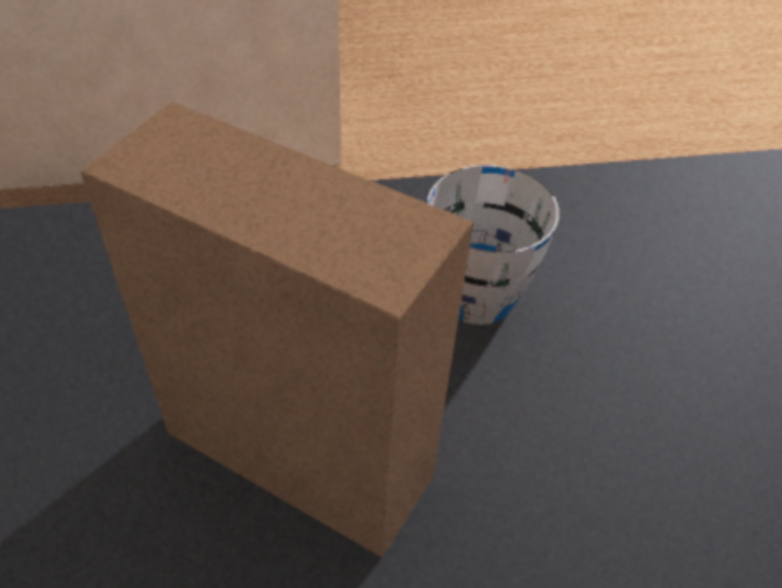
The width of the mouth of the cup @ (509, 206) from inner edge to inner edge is 10 cm.
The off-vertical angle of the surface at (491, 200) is 8 degrees.
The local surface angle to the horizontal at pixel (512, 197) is 83 degrees.
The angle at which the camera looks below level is 48 degrees.
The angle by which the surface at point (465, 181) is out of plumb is 4 degrees.
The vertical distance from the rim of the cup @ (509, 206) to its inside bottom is 10 cm.
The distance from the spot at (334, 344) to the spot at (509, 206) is 33 cm.
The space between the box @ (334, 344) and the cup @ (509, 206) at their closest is 13 cm.
